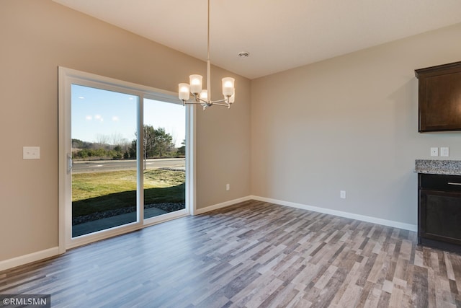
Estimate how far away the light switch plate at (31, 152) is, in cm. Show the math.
Opposite edges: (22, 152), (40, 152)
Real size ≈ 19.2 cm
Size in the image = 40 − 22 = 18 px
Focal length ≈ 220 px
Distance = focal length × real size ÷ size in the image = 220 × 19.2 ÷ 18 = 234.7 cm
